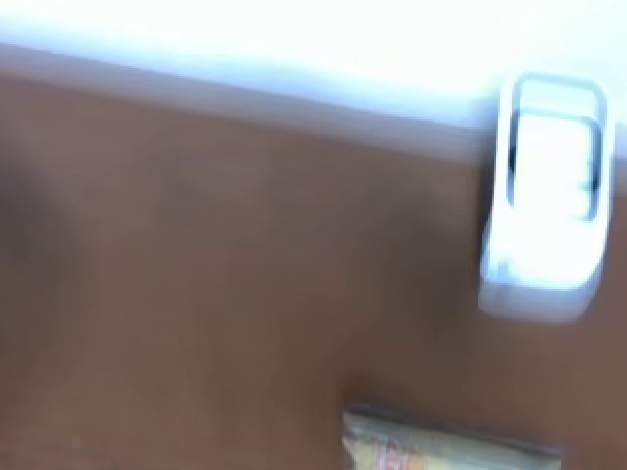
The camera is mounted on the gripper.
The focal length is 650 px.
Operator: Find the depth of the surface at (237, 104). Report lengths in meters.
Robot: Roughly 0.580 m.
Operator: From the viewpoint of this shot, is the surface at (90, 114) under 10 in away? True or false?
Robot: False.
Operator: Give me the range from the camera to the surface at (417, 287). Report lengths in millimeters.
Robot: Roughly 499 mm.
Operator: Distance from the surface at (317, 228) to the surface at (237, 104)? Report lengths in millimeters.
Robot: Roughly 135 mm.
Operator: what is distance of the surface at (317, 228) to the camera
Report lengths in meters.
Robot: Roughly 0.525 m.
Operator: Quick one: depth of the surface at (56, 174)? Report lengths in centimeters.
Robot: Roughly 54.1 cm.
